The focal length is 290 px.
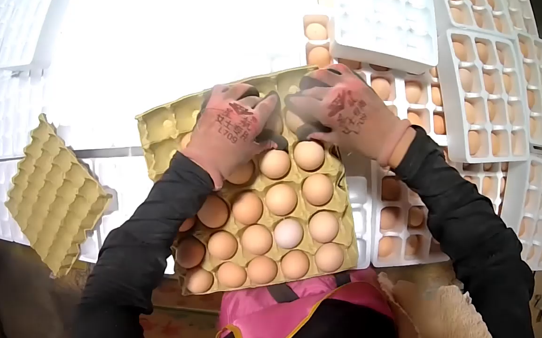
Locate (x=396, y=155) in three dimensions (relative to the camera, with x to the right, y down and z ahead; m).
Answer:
(0.134, -0.016, 0.286)

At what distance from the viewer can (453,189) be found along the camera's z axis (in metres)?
0.268

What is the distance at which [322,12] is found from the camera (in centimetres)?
48.6

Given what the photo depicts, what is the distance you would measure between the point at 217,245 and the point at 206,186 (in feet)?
0.432

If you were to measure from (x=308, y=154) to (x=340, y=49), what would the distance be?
0.218 metres

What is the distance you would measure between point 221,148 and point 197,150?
0.026 m

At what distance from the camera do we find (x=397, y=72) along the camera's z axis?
0.490 m

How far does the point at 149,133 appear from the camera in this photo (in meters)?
0.411

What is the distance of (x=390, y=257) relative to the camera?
1.755ft

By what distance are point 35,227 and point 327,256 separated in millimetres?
677

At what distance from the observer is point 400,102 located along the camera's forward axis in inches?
19.26

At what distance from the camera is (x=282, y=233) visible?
395 millimetres

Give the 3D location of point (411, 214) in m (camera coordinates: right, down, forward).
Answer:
(0.272, 0.082, 0.504)

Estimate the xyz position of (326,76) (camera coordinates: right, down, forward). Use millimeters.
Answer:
(66, -109, 321)

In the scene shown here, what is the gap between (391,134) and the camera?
29.0cm

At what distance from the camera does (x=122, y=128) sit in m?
0.523
